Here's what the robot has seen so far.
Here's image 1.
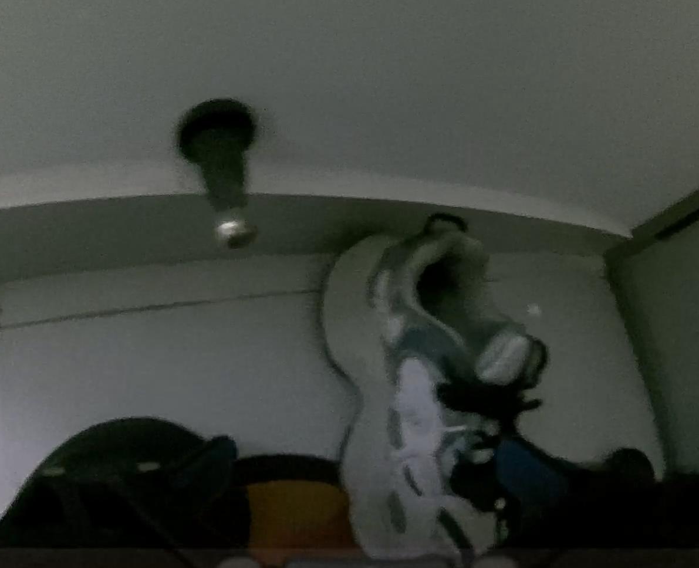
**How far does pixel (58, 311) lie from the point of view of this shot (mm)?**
It's 247 mm away.

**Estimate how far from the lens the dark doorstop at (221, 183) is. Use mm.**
It's roughly 218 mm from the lens.

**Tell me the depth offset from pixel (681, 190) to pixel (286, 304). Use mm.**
My estimate is -184 mm.

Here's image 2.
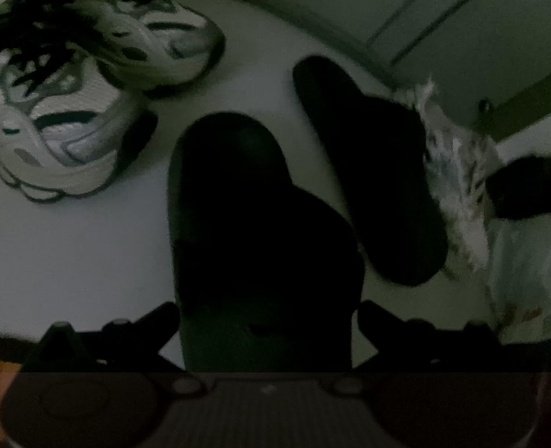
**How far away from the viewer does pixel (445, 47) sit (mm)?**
Looks like 312 mm.

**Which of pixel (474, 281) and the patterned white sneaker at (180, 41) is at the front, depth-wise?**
Closer: the patterned white sneaker at (180, 41)

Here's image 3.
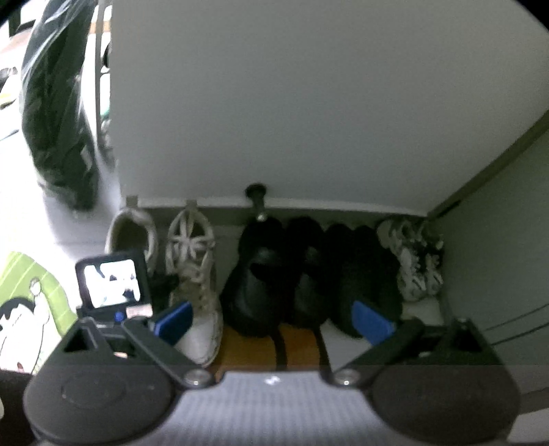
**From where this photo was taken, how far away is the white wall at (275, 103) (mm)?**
Depth: 306 mm.

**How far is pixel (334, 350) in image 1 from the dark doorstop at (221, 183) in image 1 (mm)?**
About 155 mm, straight-line.

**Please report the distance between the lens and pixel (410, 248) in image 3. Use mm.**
Maybe 623 mm.

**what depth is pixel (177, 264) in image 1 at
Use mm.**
Estimated at 306 mm.

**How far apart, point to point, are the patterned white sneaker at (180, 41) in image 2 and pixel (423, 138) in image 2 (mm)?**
Looks like 249 mm.

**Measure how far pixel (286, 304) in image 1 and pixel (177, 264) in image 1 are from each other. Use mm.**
I get 91 mm.

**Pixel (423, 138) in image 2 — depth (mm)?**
It's about 252 mm away.

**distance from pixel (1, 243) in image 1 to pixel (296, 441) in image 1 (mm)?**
Just about 246 mm.

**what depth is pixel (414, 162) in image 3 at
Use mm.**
Around 483 mm.

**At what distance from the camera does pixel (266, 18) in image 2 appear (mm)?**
I'd estimate 349 mm.

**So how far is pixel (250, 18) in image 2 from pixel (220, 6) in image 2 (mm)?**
Around 51 mm, point to point.

